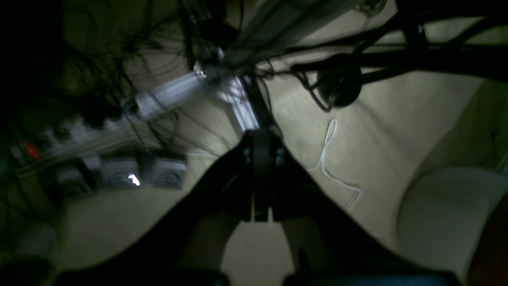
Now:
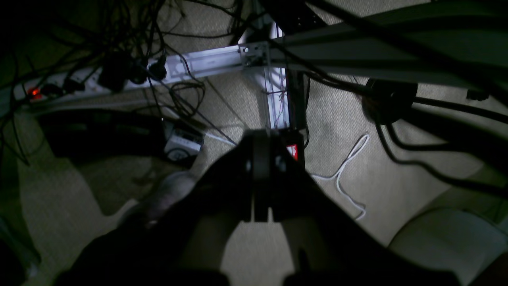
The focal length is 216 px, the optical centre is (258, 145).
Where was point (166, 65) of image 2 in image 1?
[136, 100]
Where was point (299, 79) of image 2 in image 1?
[253, 85]
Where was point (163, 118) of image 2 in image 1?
[147, 149]
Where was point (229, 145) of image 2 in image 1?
[212, 159]
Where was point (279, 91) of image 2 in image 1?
[241, 100]
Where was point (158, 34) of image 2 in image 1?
[125, 78]
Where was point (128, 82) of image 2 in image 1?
[108, 122]
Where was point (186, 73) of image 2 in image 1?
[157, 104]
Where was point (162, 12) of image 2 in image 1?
[126, 62]
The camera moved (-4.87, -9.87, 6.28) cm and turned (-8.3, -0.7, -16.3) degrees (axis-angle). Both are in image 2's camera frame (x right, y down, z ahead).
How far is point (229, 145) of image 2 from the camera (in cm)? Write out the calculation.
Same point in image 1: (212, 159)
Lens distortion: small
Corrected for the turn = (212, 159) rotated by (8.3, 0.7, 16.3) degrees = (217, 115)
Parallax in y = 115 - 145 = -30 px
Pixels from centre = 115 - 145 = -30 px
Depth = (focal length · move down - pixels from centre · move ahead) / parallax = (216 · (-9.87) - (-30) · 6.28) / (-30) = (-2131.92 - (-188.4)) / (-30) = -1943.52 / (-30) = 64.8 cm
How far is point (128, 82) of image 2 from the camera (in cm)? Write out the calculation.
Same point in image 1: (108, 122)
Lens distortion: small
Corrected for the turn = (108, 122) rotated by (8.3, 0.7, 16.3) degrees = (123, 48)
Parallax in y = 48 - 82 = -34 px
Pixels from centre = 48 - 145 = -97 px
Depth = (focal length · move down - pixels from centre · move ahead) / parallax = (216 · (-9.87) - (-97) · 6.28) / (-34) = (-2131.92 - (-609.16)) / (-34) = -1522.76 / (-34) = 44.8 cm
